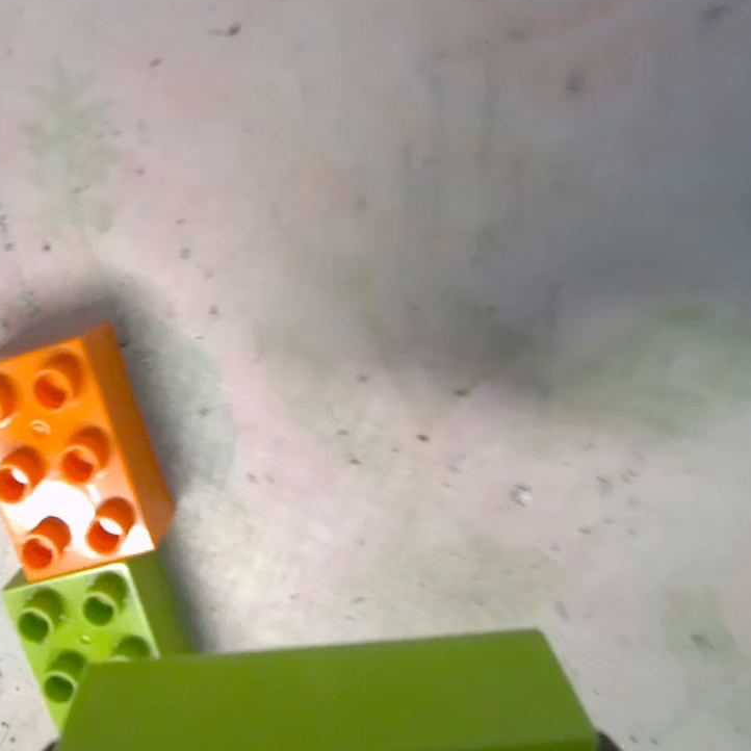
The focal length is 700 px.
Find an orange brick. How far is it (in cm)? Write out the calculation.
Position in the image: (46, 406)
Endpoints: (29, 353), (103, 563)
Apparent size = √((103 - 29)² + (563 - 353)²) = 223 px
Real size ≈ 4.7 cm
Distance from the camera = focal length × real size / apparent size = 700 × 4.7 / 223 = 14.8 cm
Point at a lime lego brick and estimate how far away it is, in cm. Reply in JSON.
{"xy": [87, 618], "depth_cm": 16.0}
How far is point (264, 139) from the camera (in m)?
0.16
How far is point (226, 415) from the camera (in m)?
0.17
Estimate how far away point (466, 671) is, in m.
0.08
